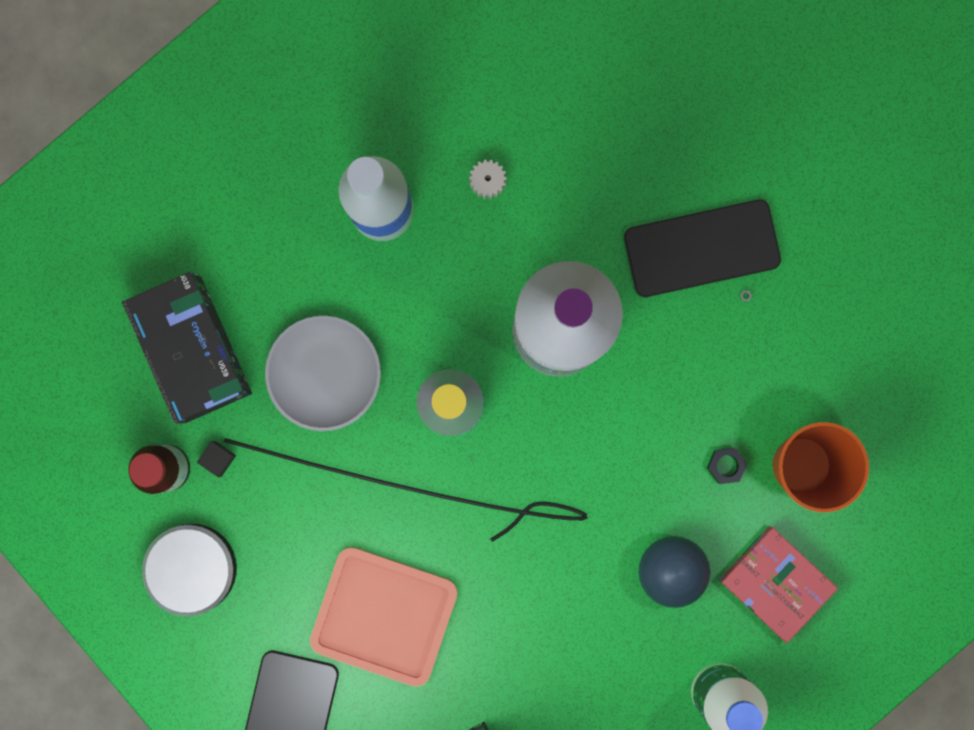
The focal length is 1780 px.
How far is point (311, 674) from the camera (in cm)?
168.5
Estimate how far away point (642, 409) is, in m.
1.703
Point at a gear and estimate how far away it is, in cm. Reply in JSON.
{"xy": [486, 173], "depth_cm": 169.2}
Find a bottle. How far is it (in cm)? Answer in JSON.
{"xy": [376, 198], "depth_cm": 152.0}
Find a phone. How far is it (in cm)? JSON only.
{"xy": [702, 248], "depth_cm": 170.0}
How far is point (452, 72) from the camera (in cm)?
171.6
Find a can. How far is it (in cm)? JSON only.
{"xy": [189, 569], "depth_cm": 166.3}
